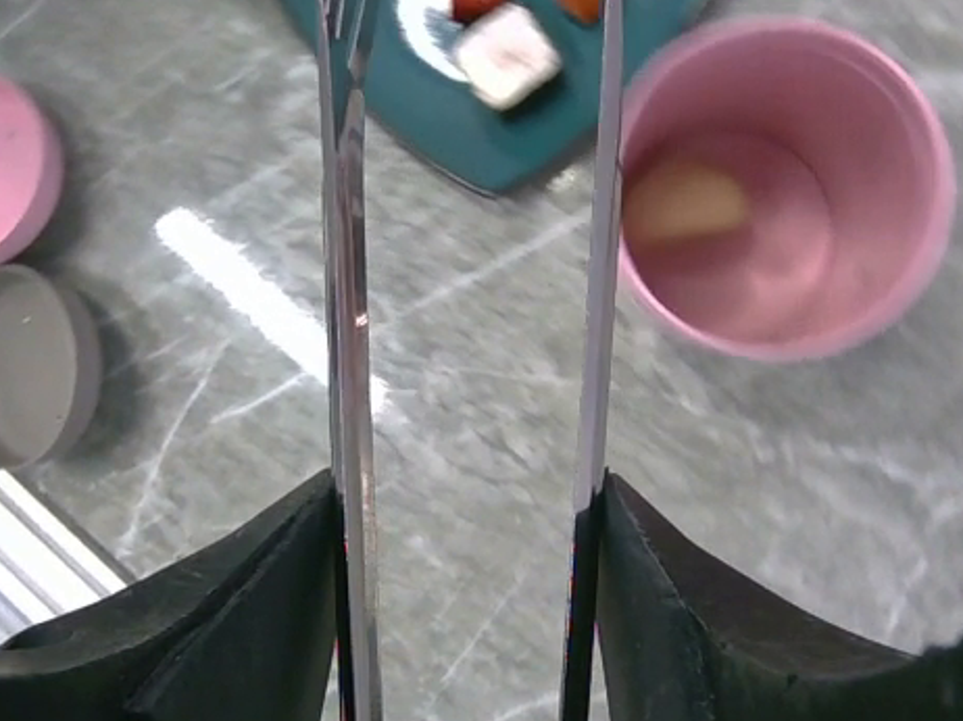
Q: The teal plate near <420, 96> sits on which side of the fingers, left or right?
[A] left
[B] right
A: A
Q: Given the gripper's current pointing direction, how far ahead of the fingertips is the teal plate?
[A] 63 centimetres
[B] 29 centimetres
A: B
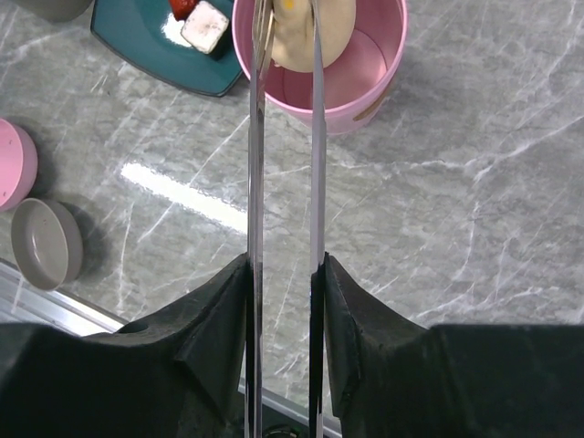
Q: The teal plate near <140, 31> sits on which side of the fingers, left or right?
[A] right
[B] left
A: B
Q: Given the gripper's current pointing direction, how far ahead of the fingertips is the teal plate?
[A] 31 centimetres
[B] 43 centimetres
[C] 22 centimetres
[D] 61 centimetres
A: A
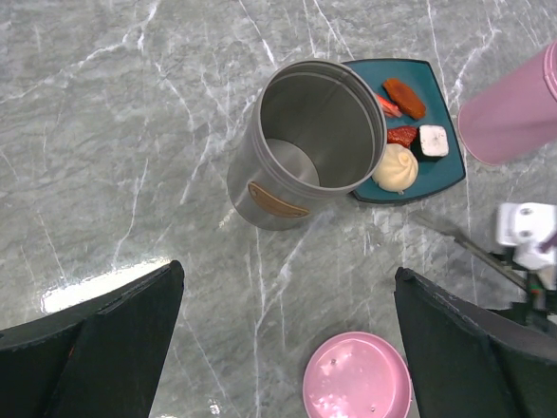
Q: The pink lid near <357, 382> sits on which side of the fingers, left or right?
[A] left
[B] right
A: B
Q: Given the gripper's current pointing direction, how far ahead of the fingertips is the food near <401, 94>?
[A] 36 centimetres
[B] 66 centimetres
[C] 10 centimetres
[D] 19 centimetres
A: A
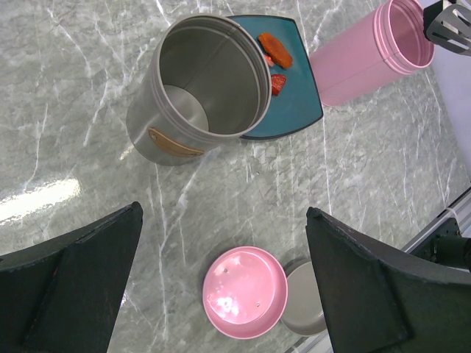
Q: The pink container near <385, 48> sits on which side of the fingers, left or right?
[A] right
[B] left
A: A
Q: Given the gripper's current pointing direction, how far ahead of the fingertips is the pink container near <385, 48>?
[A] 17 centimetres
[B] 30 centimetres
A: B
